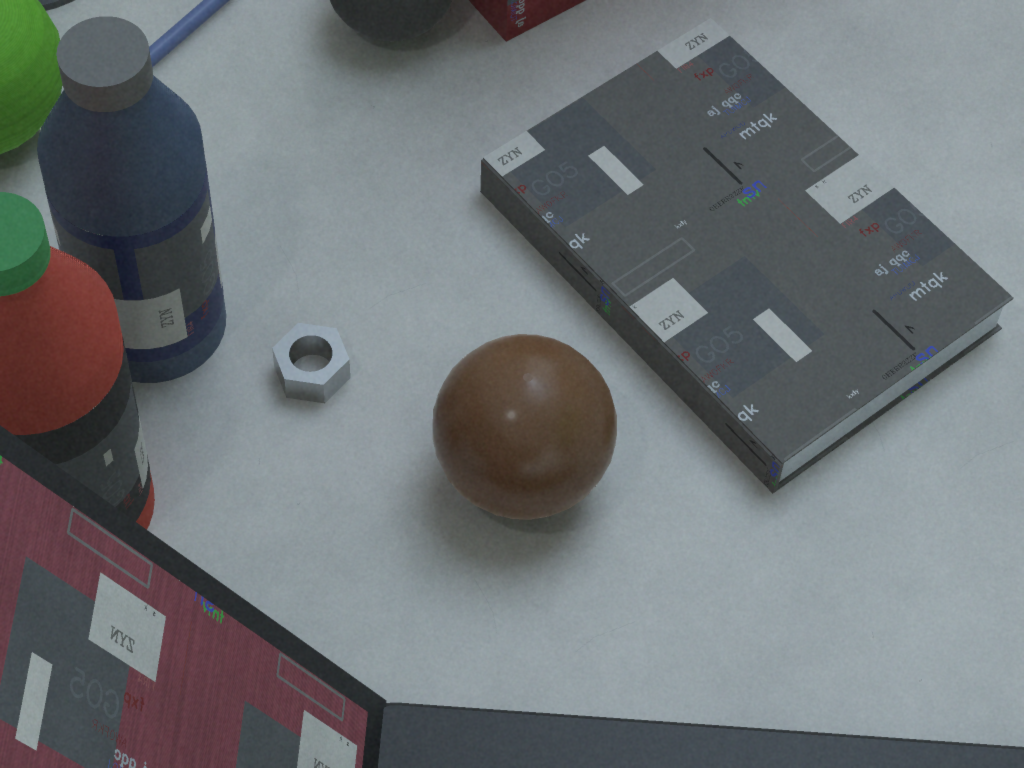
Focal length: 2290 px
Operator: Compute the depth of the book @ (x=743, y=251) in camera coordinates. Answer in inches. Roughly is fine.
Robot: 35 inches.
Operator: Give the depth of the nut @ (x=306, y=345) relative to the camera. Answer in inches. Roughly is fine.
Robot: 34 inches.
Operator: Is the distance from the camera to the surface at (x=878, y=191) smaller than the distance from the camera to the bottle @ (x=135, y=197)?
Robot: No.
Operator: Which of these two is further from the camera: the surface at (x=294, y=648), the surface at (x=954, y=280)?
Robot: The surface at (x=954, y=280).
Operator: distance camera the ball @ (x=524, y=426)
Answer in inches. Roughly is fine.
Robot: 31 inches.
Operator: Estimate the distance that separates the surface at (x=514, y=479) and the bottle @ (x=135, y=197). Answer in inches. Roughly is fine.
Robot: 6 inches.
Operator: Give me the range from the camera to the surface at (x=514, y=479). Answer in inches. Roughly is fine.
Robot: 31 inches.
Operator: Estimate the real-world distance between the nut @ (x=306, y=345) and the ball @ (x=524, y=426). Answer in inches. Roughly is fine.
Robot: 5 inches.
